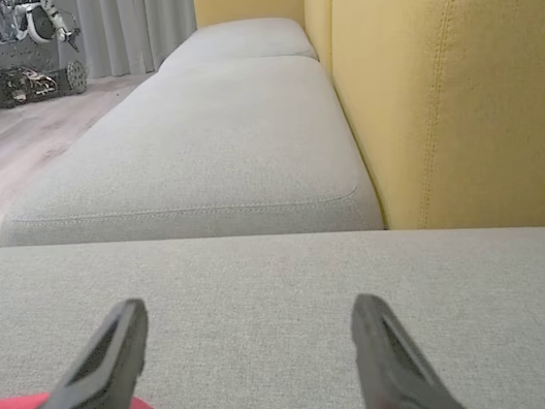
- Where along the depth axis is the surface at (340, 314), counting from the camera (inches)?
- Its depth is about 14.6 in.
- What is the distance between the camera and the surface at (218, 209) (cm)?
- About 69.5 cm.
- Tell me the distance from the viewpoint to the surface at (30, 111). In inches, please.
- Around 119.6 in.
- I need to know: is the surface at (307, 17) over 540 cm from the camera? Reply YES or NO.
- NO.
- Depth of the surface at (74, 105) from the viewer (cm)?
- I'd estimate 308.9 cm.
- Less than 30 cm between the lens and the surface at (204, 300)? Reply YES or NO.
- NO.
